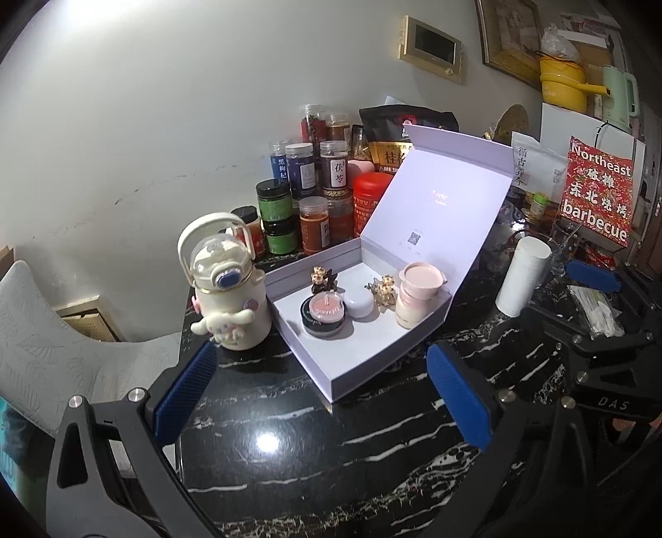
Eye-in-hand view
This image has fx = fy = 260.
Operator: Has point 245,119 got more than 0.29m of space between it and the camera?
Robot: Yes
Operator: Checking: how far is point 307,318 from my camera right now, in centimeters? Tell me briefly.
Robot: Point 307,318 sits 36.0cm from the camera.
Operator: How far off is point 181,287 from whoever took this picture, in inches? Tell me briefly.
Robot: From the viewpoint of this photo, point 181,287 is 26.9in away.
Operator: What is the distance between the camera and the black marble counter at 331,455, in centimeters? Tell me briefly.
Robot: The estimated depth of the black marble counter at 331,455 from the camera is 22.7cm.
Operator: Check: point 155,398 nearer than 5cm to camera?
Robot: No
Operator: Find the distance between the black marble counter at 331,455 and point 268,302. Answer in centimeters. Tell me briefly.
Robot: The estimated distance from point 268,302 to the black marble counter at 331,455 is 23.3cm.
